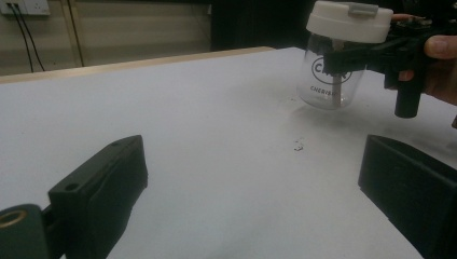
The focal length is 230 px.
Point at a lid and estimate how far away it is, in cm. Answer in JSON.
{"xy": [348, 19], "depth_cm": 23.4}
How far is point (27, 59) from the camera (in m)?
1.124
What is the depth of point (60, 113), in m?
0.264
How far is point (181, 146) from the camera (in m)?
0.237
